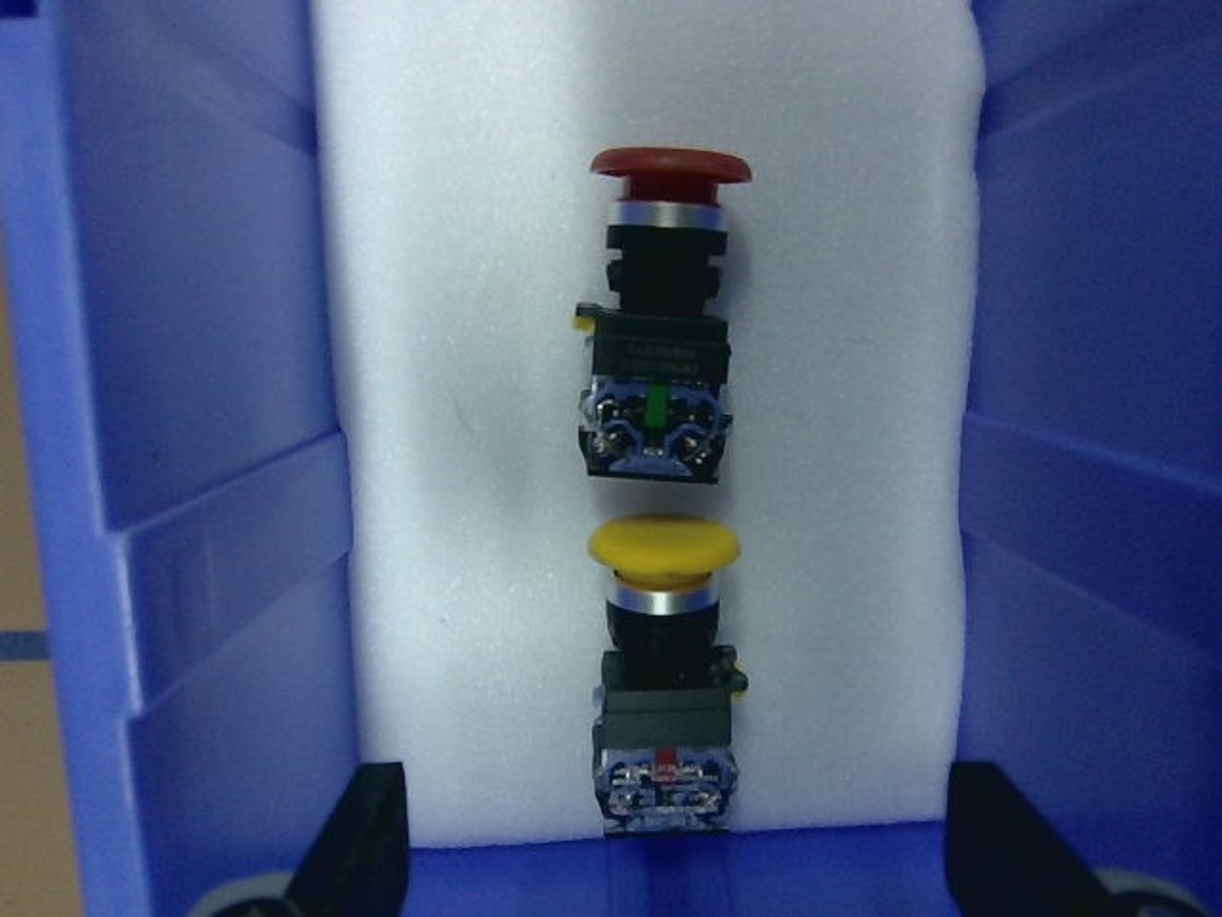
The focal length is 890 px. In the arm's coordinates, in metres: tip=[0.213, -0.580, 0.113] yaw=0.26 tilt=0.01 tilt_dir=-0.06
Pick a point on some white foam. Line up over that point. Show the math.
White foam: pixel (468, 113)
Where the gripper would land: (664, 662)
Offset right in the picture: about -0.047 m
Offset up in the picture: about 0.140 m
Picture right, in the arm's axes = (cos(yaw), sin(yaw)) = (cos(0.26), sin(0.26)) = (0.966, 0.257)
Picture up, in the arm's axes = (-sin(yaw), cos(yaw)) = (-0.257, 0.966)
Move = offset right * picture right + offset up * picture up = -0.047 * (0.966, 0.257) + 0.140 * (-0.257, 0.966) = (-0.081, 0.123) m
Target = tip + move = (0.213, -0.580) + (-0.081, 0.123) = (0.132, -0.457) m
Distance to move = sqrt((-0.081)^2 + 0.123^2) = 0.147 m
Lined up to begin with (within 0.02 m)? 0.147 >= 0.02, so no
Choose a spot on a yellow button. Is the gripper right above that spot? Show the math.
Yellow button: pixel (659, 553)
Where the gripper would land: (664, 662)
Offset right in the picture: about -0.001 m
Offset up in the picture: about 0.028 m
Picture right, in the arm's axes = (cos(yaw), sin(yaw)) = (cos(0.26), sin(0.26)) = (0.966, 0.257)
Picture up, in the arm's axes = (-sin(yaw), cos(yaw)) = (-0.257, 0.966)
Move = offset right * picture right + offset up * picture up = -0.001 * (0.966, 0.257) + 0.028 * (-0.257, 0.966) = (-0.008, 0.027) m
Target = tip + move = (0.213, -0.580) + (-0.008, 0.027) = (0.205, -0.553) m
Distance to move = sqrt((-0.008)^2 + 0.027^2) = 0.028 m
Lined up (within 0.02 m)? 0.028 >= 0.02, so no
